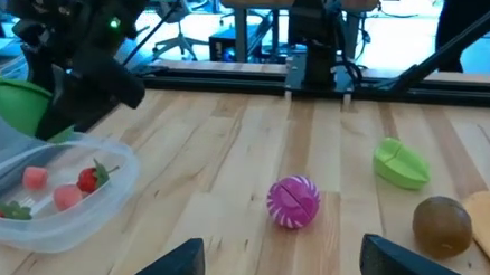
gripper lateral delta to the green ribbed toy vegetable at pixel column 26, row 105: Left: 0.222 m.
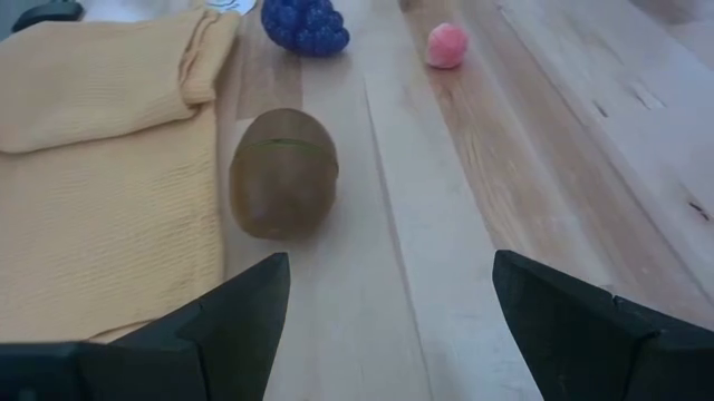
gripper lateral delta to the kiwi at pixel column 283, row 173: Left: 0.042 m.
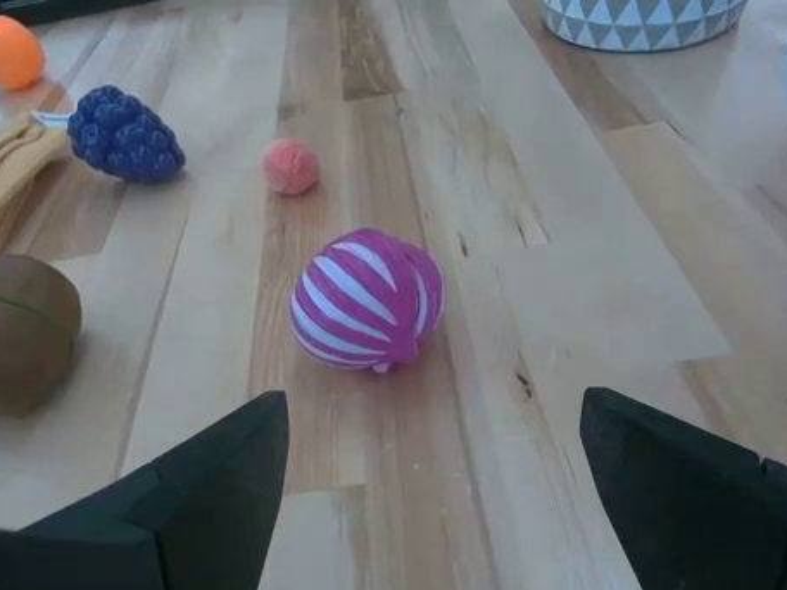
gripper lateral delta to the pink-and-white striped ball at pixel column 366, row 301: Left: 0.016 m.
